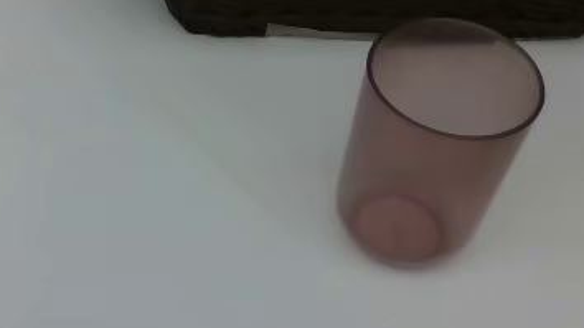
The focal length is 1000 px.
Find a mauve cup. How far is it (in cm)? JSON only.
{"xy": [449, 103], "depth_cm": 42.4}
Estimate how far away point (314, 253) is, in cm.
44.9
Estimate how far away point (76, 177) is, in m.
0.471
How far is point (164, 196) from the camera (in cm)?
46.6
